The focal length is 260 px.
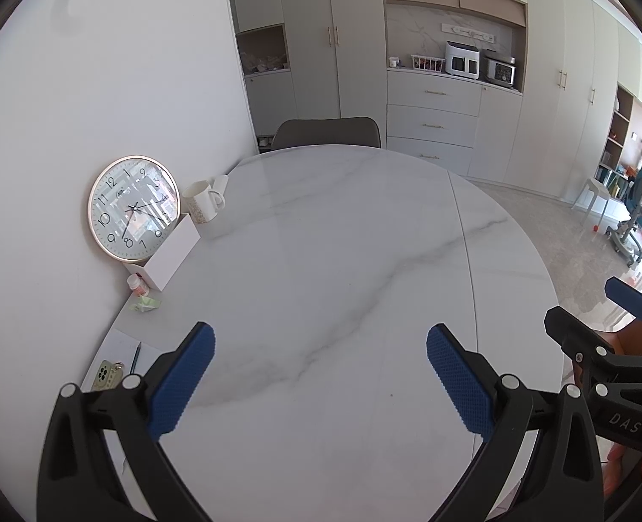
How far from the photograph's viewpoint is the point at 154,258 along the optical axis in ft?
1.494

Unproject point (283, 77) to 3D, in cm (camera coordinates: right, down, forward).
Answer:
(-28.9, -141.8, 164.3)

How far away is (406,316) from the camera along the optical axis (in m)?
0.426

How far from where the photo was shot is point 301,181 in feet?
2.466

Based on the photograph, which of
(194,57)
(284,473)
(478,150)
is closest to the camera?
(284,473)

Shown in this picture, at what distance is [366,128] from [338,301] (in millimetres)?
723

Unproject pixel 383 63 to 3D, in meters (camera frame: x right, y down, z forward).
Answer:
(0.450, -1.398, 1.427)

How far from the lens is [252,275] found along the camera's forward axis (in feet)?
1.690

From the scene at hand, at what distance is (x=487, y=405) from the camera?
61mm

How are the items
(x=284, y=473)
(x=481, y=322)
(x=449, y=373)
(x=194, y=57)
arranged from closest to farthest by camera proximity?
1. (x=449, y=373)
2. (x=284, y=473)
3. (x=481, y=322)
4. (x=194, y=57)

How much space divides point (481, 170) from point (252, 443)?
239.0 cm

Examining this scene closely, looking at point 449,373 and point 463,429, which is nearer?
point 449,373

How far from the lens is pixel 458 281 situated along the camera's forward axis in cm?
46.2

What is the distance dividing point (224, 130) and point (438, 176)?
2.352ft

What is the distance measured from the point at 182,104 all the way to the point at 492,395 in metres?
0.792

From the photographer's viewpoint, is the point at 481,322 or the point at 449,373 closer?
the point at 449,373

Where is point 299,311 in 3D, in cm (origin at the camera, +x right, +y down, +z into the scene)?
(-3.7, 8.8, 45.3)

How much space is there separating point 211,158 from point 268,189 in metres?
0.225

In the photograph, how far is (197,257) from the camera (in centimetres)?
56.5

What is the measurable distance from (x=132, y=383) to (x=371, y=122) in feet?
3.355

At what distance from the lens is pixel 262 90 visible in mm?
1753

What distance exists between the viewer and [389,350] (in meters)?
0.388

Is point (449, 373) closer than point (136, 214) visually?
Yes
